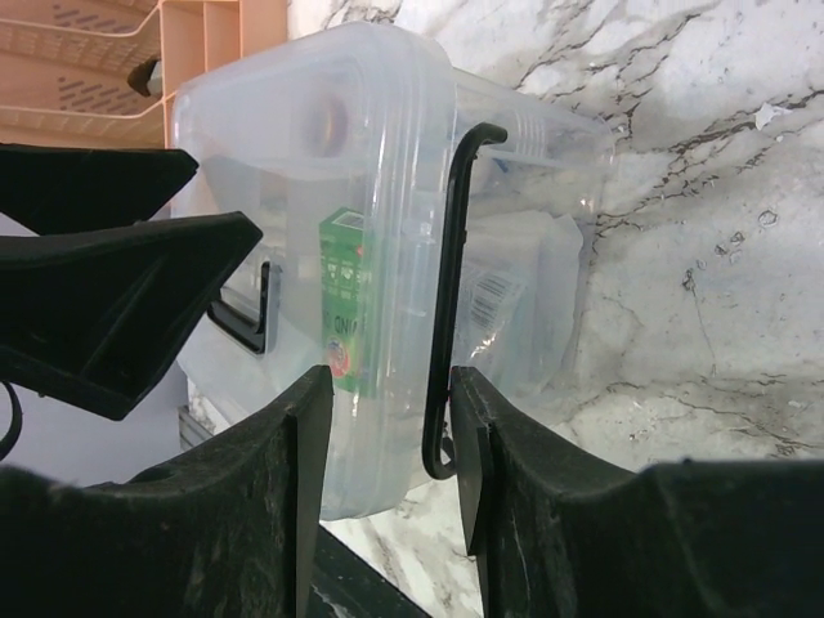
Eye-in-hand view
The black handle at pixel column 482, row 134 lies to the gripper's right.
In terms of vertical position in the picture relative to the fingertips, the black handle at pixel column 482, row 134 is further up.
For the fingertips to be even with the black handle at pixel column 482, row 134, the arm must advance 2.2in.
